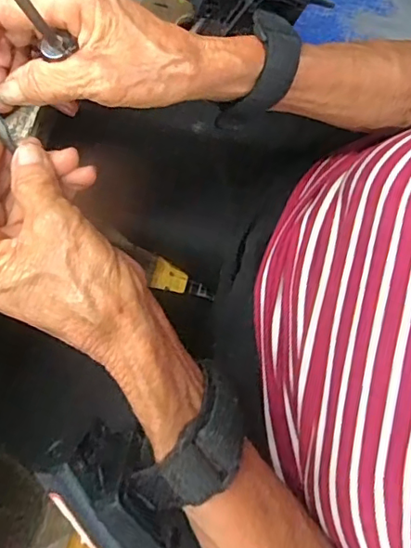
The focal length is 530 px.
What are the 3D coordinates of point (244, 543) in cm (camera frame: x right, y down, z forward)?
(1.3, 9.9, 25.0)

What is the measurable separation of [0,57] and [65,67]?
4.1cm

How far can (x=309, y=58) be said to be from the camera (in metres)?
0.278

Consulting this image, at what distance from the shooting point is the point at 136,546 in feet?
0.829

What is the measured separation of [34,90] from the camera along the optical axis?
8.94 inches

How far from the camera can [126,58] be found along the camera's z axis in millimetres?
218

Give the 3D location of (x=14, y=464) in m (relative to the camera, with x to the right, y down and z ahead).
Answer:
(-0.296, 0.272, 0.882)

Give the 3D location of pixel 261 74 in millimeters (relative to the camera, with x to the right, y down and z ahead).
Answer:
(30, -106, 267)

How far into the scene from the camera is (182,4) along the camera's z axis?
3.405ft

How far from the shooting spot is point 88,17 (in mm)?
208

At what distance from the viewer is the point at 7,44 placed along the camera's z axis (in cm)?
22.8

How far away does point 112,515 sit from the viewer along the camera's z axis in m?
0.249

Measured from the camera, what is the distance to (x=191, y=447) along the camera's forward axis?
0.786 feet
